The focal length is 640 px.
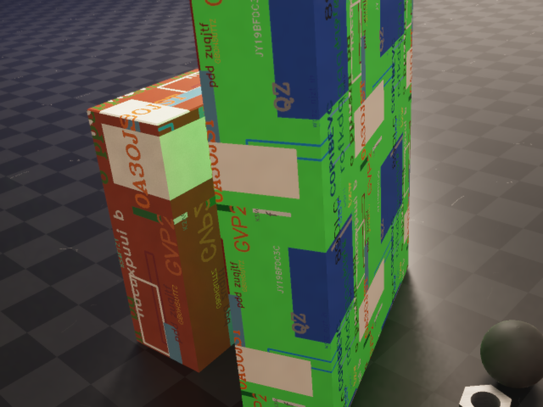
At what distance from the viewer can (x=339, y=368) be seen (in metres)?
0.353

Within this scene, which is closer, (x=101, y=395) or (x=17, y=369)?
(x=101, y=395)

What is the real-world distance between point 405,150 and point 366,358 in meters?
0.148

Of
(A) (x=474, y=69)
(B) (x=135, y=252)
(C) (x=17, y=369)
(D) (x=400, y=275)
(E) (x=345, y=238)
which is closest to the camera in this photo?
(E) (x=345, y=238)

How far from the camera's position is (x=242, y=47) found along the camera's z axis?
0.903 ft

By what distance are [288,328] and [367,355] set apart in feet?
0.326

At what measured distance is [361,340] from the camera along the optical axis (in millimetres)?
392

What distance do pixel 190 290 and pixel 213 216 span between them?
0.048 meters

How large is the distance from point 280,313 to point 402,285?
187mm

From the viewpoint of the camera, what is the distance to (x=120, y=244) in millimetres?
419

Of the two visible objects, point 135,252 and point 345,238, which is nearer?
point 345,238

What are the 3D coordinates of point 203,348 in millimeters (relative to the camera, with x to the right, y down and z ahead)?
(-45, 94, 420)

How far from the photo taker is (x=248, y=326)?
1.141 ft

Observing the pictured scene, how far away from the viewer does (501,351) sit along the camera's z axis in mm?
372

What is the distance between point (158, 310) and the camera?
0.423m

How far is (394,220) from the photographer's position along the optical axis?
0.444m

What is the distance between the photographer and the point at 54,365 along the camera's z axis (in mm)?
442

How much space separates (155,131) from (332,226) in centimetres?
11.2

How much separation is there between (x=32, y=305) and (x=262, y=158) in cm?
30.1

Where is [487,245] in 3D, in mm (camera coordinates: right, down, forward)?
(180, 35, 536)

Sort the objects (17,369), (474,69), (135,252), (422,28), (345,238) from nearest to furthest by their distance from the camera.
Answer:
(345,238) → (135,252) → (17,369) → (474,69) → (422,28)

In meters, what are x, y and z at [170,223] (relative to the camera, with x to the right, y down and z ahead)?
(-0.059, 0.012, 0.374)

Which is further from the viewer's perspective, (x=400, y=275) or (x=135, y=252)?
(x=400, y=275)
